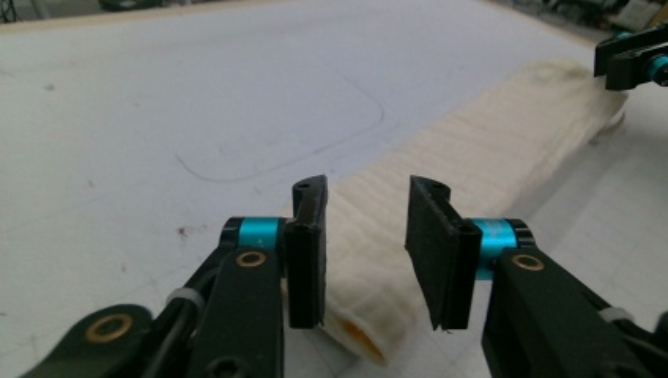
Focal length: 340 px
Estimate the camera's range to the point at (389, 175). 19.1 cm
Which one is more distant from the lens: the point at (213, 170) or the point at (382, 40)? The point at (382, 40)
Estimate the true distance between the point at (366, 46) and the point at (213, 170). 21.2 cm
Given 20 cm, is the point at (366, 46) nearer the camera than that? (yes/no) No
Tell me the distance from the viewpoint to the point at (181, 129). 20.8 cm
